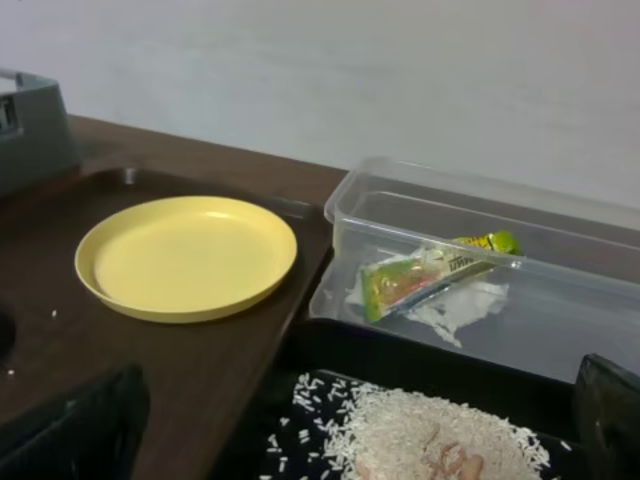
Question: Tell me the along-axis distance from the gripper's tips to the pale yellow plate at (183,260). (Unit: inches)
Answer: ~10.9 inches.

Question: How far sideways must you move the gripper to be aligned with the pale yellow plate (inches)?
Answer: 6.1 inches left.

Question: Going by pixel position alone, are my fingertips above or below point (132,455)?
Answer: Above.

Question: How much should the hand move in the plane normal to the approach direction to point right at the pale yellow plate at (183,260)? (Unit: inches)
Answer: 6.1 inches left, 4.3 inches down.

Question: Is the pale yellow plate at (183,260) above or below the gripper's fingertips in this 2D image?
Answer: Above.

